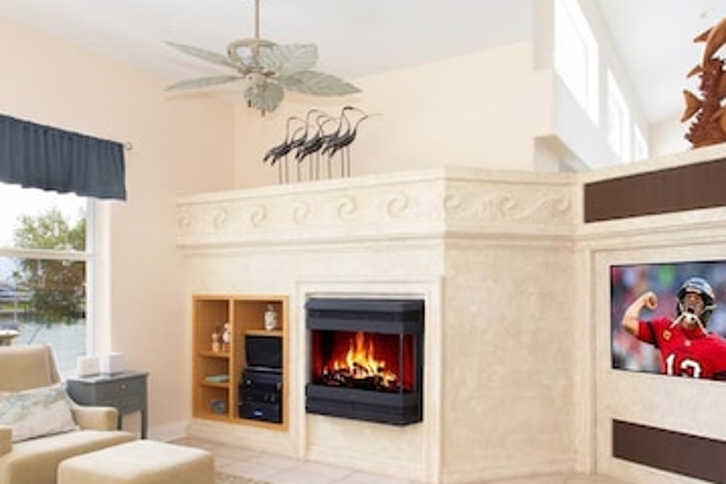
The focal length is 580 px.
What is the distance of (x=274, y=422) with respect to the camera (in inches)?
195

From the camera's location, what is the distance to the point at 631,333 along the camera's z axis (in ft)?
13.5

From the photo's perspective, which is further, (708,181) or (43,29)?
(43,29)

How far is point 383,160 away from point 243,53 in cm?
156

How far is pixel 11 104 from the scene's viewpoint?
435cm

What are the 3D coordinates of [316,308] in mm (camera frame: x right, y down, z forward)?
(-386, 558, 4693)

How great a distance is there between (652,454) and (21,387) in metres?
4.38

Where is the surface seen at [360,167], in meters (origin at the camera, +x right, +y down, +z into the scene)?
(-0.03, -0.70, 5.69)

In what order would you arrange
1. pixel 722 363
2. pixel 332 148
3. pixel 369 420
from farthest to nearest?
pixel 332 148 > pixel 369 420 > pixel 722 363

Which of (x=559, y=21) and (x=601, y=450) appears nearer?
(x=601, y=450)

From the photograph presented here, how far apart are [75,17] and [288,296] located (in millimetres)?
2648

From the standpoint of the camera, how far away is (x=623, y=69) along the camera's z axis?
876 centimetres

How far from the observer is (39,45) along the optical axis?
4.59m

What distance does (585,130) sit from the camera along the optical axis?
19.4 ft

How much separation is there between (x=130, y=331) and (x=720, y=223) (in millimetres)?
4586

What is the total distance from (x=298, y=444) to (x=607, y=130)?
5.35 meters

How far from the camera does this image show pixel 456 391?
4.20m

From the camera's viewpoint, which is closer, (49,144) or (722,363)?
(722,363)

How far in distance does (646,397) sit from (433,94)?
122 inches

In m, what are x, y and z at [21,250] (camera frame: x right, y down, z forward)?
(-2.67, 0.08, 4.48)

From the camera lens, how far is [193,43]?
16.2 ft

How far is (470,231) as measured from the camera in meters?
4.23

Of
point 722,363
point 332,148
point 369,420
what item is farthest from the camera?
point 332,148
